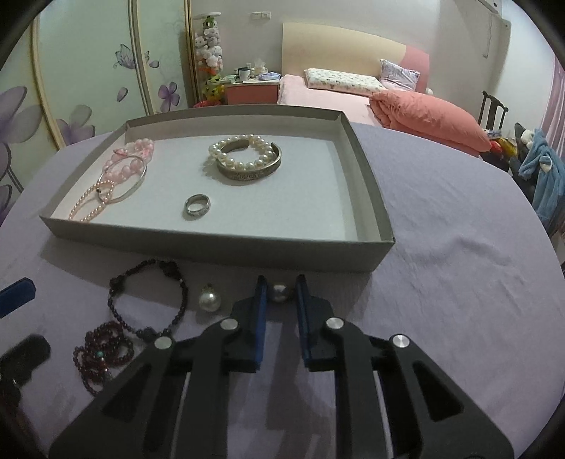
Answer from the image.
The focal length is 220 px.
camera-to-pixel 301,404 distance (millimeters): 86
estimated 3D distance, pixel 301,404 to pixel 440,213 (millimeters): 208
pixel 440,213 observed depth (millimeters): 179
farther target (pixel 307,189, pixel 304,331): pixel 307,189
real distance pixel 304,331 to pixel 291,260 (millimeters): 52
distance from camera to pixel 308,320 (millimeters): 82
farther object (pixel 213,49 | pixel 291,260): pixel 213,49
